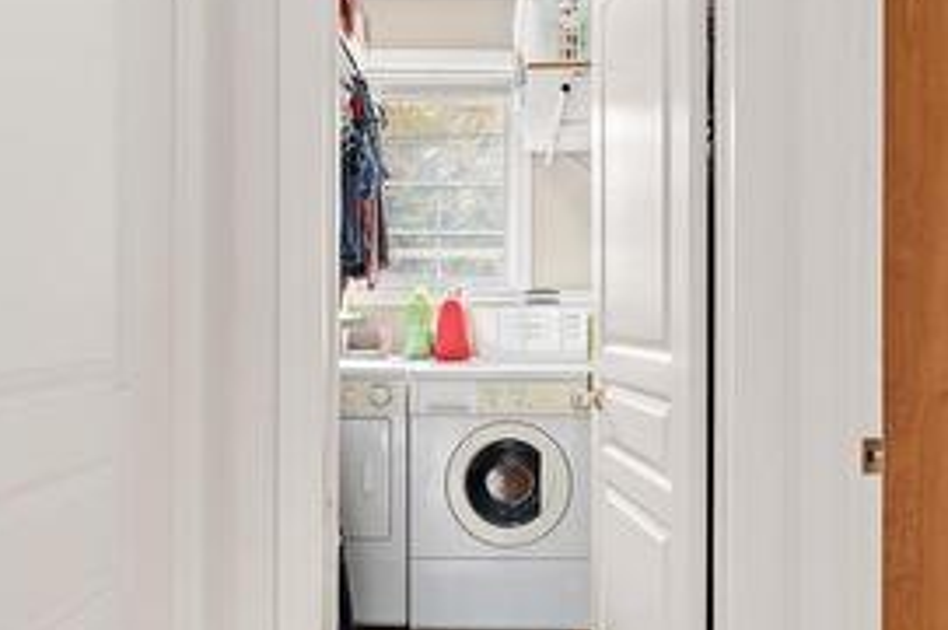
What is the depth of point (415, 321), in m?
3.746
